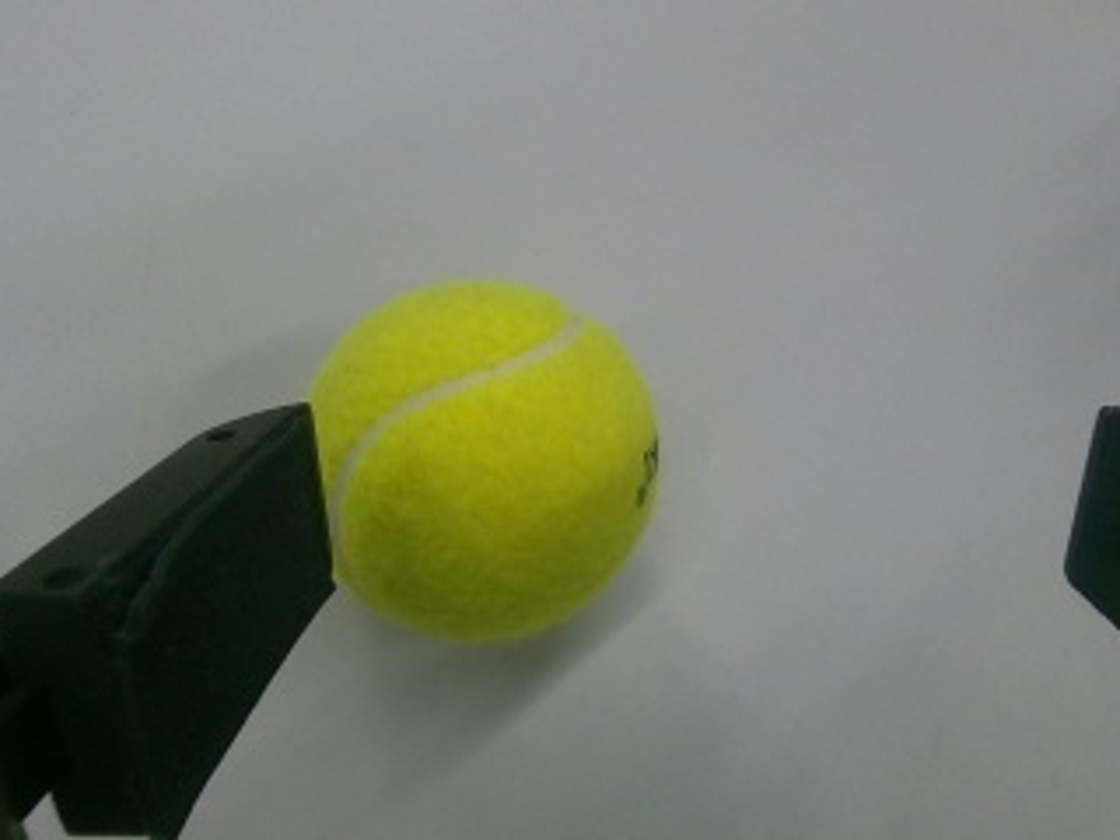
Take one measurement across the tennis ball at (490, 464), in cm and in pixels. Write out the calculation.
True span ≈ 6.1 cm
Edge pixels: (465, 280), (514, 634)
Apparent span = √((514 - 465)² + (634 - 280)²) = 357 px
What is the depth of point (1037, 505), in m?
0.22
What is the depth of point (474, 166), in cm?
21.9
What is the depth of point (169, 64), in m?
0.21
